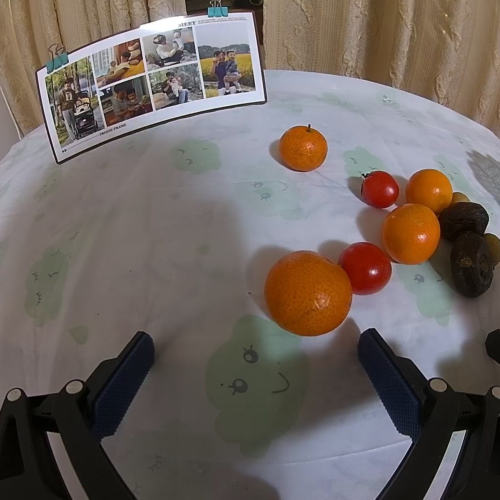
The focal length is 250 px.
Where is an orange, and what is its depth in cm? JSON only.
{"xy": [307, 289], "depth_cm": 9.3}
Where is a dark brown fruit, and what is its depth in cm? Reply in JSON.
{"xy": [470, 259], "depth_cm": 10.8}
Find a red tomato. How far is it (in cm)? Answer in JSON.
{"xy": [366, 263], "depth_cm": 11.2}
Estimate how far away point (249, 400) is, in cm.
9.7
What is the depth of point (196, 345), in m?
0.112
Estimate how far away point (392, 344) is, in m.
0.109
